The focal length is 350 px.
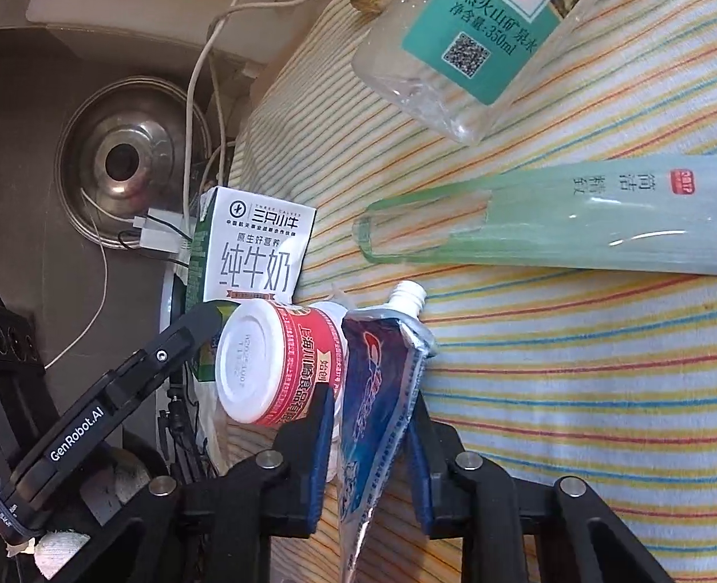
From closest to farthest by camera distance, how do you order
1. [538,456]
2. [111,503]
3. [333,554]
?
[538,456] < [111,503] < [333,554]

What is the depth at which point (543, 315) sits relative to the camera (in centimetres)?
9.1

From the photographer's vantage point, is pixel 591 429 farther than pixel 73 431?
No

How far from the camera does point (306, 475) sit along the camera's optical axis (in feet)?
0.25

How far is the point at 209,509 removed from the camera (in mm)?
63

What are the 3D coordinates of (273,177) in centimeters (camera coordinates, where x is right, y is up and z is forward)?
(-6.7, 9.1, 26.6)

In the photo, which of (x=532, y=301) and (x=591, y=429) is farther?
(x=532, y=301)

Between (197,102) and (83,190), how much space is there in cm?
25.1

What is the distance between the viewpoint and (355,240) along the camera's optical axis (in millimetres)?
172

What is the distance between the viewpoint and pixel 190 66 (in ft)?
1.24

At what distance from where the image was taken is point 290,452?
84 millimetres

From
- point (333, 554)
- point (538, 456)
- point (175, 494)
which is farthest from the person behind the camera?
point (333, 554)

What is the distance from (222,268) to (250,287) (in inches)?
0.79

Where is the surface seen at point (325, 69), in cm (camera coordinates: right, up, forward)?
(-2.4, 16.1, 21.9)

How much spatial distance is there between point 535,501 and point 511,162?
10.0 cm

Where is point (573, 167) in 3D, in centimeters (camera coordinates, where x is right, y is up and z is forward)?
(6.2, 3.6, 8.4)

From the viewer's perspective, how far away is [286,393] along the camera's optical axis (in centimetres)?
12.9

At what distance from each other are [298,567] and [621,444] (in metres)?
0.24

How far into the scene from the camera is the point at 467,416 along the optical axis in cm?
10.8

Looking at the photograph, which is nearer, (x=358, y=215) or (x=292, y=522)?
(x=292, y=522)

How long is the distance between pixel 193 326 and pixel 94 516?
121 mm

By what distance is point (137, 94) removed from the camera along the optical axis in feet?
1.43

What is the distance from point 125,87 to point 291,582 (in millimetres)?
729
